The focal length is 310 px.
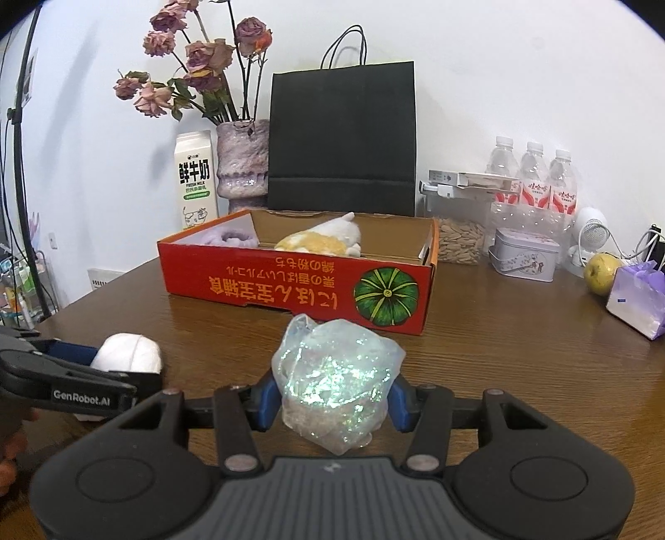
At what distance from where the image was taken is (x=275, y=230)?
0.533m

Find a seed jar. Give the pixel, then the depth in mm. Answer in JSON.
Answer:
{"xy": [461, 241], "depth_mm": 455}

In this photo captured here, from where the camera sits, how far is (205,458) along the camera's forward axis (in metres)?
0.152

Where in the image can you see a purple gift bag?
[636, 303]

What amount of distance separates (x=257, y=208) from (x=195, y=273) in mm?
257

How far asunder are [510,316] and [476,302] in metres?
0.047

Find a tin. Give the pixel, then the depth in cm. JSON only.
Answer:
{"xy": [524, 254], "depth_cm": 40.7}

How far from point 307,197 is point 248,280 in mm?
246

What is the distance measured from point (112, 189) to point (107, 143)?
6.50 inches

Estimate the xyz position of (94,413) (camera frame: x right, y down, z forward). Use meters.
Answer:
(-0.139, 0.066, 0.130)

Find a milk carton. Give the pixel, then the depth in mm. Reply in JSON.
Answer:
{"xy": [195, 183], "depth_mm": 503}

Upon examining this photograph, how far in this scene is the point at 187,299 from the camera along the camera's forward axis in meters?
0.358

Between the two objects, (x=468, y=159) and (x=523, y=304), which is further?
(x=468, y=159)

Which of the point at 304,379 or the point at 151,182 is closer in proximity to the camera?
the point at 304,379

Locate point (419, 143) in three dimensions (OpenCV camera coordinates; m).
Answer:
(0.159, -0.293, 0.512)

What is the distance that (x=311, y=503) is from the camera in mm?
45

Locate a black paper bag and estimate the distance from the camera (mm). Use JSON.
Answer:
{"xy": [343, 137], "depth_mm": 447}

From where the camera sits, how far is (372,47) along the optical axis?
447 mm

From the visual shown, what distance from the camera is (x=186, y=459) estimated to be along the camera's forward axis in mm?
53

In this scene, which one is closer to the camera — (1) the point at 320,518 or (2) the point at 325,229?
(1) the point at 320,518

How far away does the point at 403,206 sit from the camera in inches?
17.95

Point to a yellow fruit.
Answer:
(601, 272)

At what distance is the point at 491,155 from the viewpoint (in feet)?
1.570
